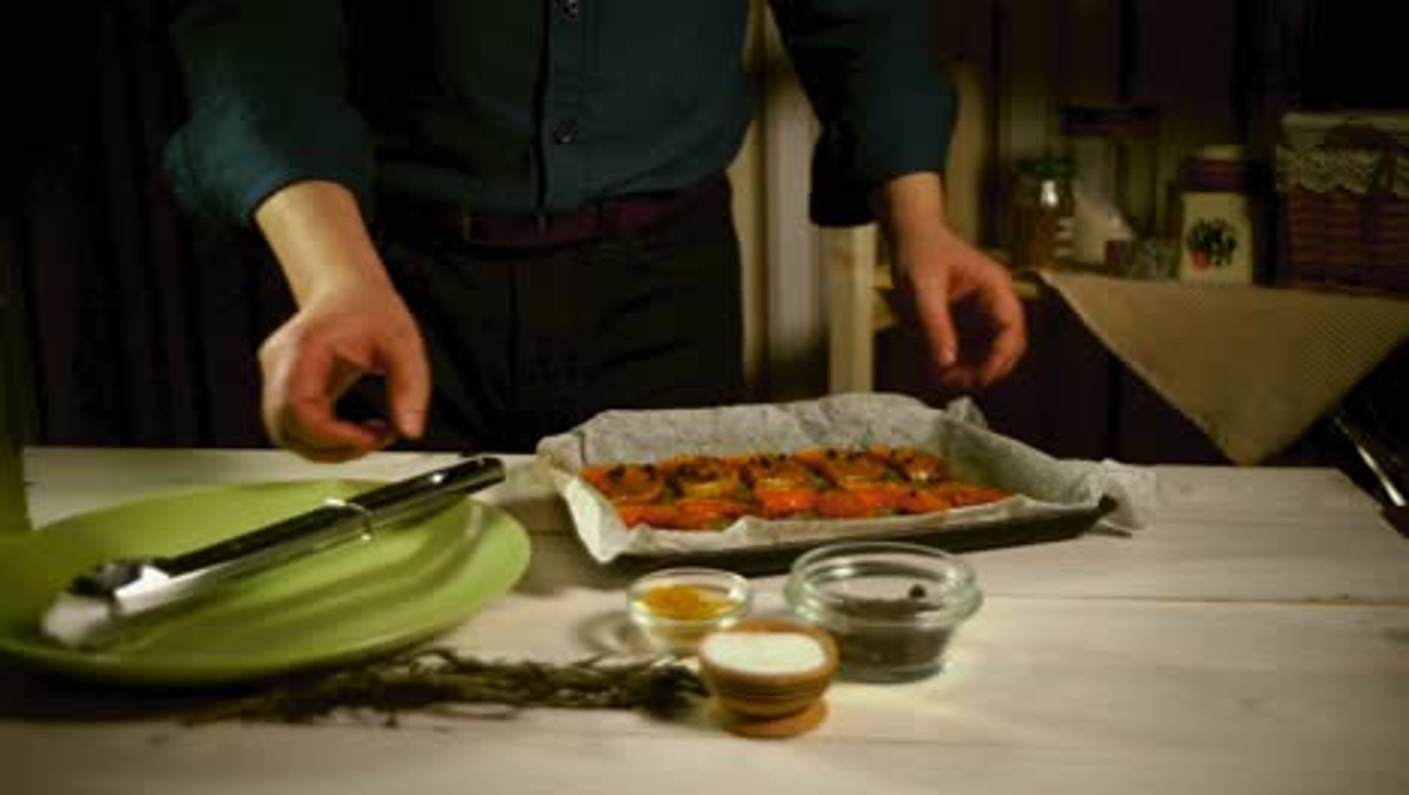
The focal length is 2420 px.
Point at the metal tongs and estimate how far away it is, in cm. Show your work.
Position in the image: (248, 555)
Edges: (43, 627), (501, 465)
Size in the image = √((501 - 43)² + (627 - 465)²) = 486 px
Actual size ≈ 24.1 cm
Depth = focal length · actual size / size in the image = 2420 · 24.1 / 486 = 120.0 cm
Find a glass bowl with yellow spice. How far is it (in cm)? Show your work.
Position in the image: (684, 606)
Edges: (630, 618), (751, 591)
Size in the image = √((751 - 630)² + (618 - 591)²) = 124 px
Actual size ≈ 6.3 cm
Depth = focal length · actual size / size in the image = 2420 · 6.3 / 124 = 123.0 cm
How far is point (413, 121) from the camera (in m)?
1.79
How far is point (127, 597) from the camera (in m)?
1.18
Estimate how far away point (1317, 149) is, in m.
2.29
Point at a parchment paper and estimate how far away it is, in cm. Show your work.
Position in the image: (826, 432)
Edges: (537, 462), (1151, 474)
Size in the image = √((1151 - 537)² + (474 - 462)²) = 614 px
Actual size ≈ 39.7 cm
Depth = focal length · actual size / size in the image = 2420 · 39.7 / 614 = 156.5 cm
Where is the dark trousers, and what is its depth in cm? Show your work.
Position in the image: (573, 323)
Edges: (426, 341), (739, 299)
Size in the image = √((739 - 426)² + (341 - 299)²) = 316 px
Actual size ≈ 24.5 cm
Depth = focal length · actual size / size in the image = 2420 · 24.5 / 316 = 187.6 cm
